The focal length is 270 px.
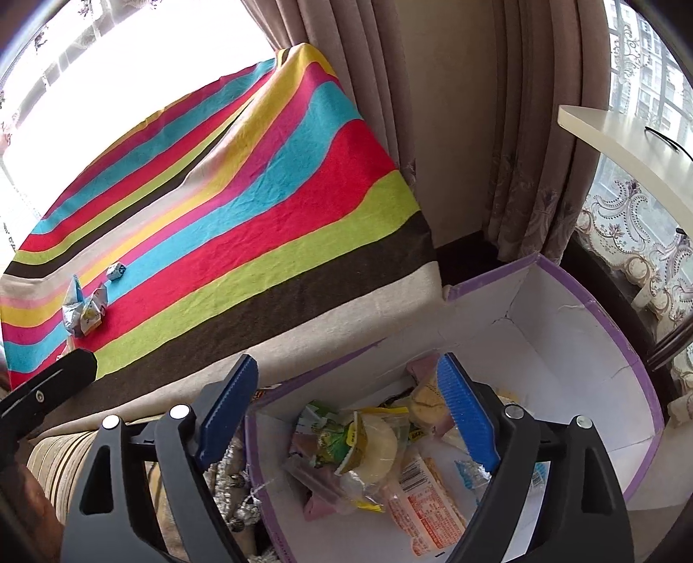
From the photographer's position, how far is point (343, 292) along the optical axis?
193 mm

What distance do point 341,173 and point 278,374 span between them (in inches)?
7.26

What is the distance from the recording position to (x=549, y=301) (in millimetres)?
218

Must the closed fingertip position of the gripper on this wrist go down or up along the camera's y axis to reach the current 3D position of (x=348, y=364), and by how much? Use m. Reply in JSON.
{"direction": "down", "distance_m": 0.024}

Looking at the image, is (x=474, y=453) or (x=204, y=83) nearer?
(x=474, y=453)

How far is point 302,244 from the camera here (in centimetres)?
23.2

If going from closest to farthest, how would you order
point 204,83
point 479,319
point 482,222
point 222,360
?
point 222,360
point 479,319
point 204,83
point 482,222

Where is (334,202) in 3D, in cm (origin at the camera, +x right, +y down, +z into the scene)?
(-1.3, -8.3, 24.8)

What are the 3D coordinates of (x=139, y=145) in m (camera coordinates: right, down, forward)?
(-0.499, -0.342, 0.421)

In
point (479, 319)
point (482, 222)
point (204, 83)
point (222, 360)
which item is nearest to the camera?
point (222, 360)

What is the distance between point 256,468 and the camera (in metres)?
0.15

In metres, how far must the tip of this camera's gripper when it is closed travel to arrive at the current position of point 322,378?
0.08

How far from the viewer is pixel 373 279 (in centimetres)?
19.5

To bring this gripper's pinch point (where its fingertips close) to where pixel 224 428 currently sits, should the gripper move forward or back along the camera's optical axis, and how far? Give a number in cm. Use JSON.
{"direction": "back", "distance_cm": 5.6}

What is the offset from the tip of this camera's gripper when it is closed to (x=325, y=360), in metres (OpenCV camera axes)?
(-0.016, 0.012, 0.045)

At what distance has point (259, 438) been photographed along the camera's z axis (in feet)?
0.56

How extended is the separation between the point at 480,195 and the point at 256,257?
0.80m

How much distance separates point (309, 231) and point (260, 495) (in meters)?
0.22

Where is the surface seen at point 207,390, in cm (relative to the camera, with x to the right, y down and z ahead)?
(-5.1, 3.7, 8.2)

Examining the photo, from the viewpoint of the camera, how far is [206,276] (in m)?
0.23

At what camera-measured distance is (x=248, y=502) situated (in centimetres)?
12.4

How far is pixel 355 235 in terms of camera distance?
0.23 m

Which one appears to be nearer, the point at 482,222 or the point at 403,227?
the point at 403,227

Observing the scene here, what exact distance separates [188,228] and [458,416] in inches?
13.91

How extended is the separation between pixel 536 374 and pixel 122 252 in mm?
625

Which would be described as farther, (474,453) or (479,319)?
(479,319)

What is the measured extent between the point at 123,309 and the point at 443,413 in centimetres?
37.6
